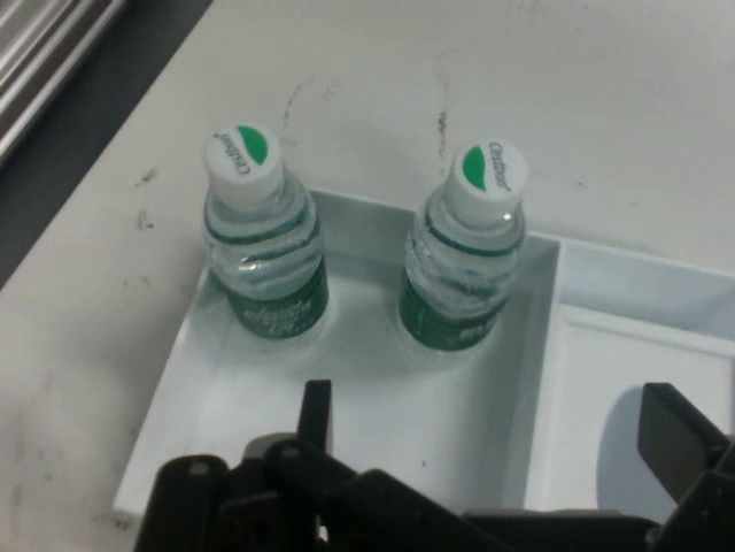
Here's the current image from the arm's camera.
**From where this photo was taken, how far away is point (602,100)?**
53.7 centimetres.

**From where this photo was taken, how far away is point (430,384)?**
43.8 centimetres.

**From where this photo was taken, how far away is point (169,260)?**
47.6 centimetres.

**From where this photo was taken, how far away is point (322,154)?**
51.3 centimetres.

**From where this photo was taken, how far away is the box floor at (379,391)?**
43.5 centimetres.

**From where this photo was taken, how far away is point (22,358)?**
44.7 centimetres.

